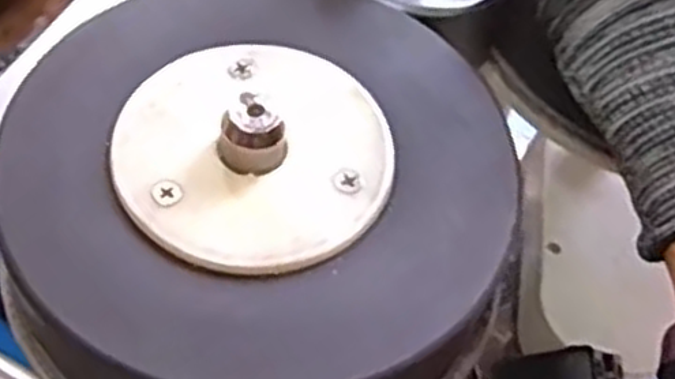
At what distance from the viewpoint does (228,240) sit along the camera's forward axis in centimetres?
21.8

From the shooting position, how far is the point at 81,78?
24.2 centimetres

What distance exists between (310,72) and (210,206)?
0.164 ft

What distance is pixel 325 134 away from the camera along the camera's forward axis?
0.783 feet

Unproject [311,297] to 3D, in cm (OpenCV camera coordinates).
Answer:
(-0.6, 2.5, 21.3)

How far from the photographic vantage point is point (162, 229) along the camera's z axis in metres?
0.22

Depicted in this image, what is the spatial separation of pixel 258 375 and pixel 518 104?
0.501 feet

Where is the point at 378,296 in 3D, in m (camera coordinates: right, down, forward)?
(0.009, 0.025, 0.215)

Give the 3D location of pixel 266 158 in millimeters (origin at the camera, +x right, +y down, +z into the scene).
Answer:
(-18, -8, 228)

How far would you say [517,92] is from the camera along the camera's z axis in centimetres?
31.4

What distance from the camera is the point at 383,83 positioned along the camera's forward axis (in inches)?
10.00

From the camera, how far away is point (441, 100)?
0.826 ft

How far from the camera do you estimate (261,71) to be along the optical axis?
24.8 centimetres

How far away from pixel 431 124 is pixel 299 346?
0.07 m

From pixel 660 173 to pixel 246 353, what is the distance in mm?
107

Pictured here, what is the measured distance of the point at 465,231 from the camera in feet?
0.75

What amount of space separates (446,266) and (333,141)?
0.04 meters

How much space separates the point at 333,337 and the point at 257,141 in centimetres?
5.1
